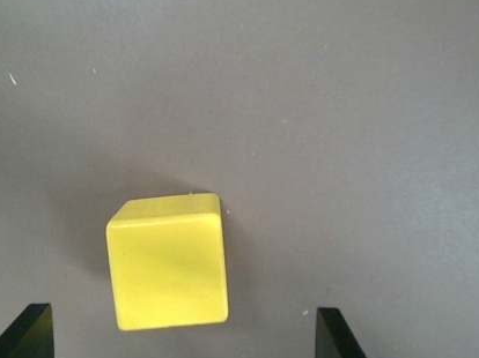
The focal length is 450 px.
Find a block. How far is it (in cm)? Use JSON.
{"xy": [168, 260], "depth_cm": 18.0}
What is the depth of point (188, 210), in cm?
18.8
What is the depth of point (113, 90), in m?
0.228
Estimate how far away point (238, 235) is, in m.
0.238
